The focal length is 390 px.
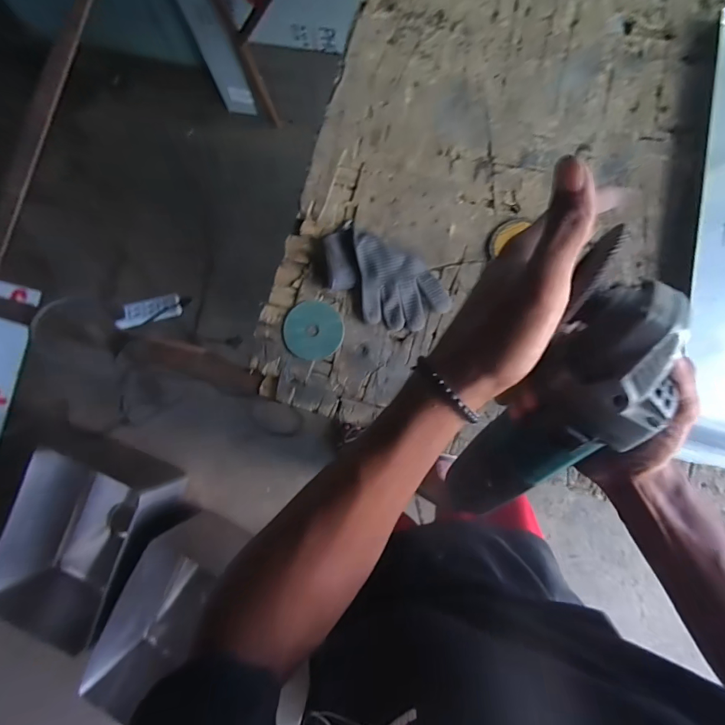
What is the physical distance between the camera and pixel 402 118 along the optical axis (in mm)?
604

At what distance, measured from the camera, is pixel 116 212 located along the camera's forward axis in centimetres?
154.3

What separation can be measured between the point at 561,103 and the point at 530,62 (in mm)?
81

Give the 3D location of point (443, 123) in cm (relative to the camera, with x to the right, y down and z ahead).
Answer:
(12.4, -36.6, 59.8)

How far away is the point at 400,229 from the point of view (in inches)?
23.34

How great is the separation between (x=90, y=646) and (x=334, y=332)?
1.309 metres

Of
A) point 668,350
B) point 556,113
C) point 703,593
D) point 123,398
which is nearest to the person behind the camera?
point 668,350

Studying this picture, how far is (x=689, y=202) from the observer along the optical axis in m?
0.532

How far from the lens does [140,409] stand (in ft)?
4.867

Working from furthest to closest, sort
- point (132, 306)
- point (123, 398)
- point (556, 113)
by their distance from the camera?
point (123, 398)
point (132, 306)
point (556, 113)

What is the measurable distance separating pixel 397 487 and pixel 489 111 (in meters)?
0.601

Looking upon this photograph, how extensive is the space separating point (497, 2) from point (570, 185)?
2.125 ft

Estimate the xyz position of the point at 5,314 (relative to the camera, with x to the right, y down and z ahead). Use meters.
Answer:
(-0.646, -0.086, 0.709)

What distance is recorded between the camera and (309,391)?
1.913ft

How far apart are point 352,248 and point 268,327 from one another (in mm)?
173

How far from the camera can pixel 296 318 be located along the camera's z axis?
0.592m

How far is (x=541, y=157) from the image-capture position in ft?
1.894

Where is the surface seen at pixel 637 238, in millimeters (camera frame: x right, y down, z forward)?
(386, -175, 550)

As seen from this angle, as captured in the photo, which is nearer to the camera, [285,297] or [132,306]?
[285,297]

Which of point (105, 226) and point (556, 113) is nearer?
point (556, 113)

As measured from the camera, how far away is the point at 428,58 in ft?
1.993

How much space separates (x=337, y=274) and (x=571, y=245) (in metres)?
0.424
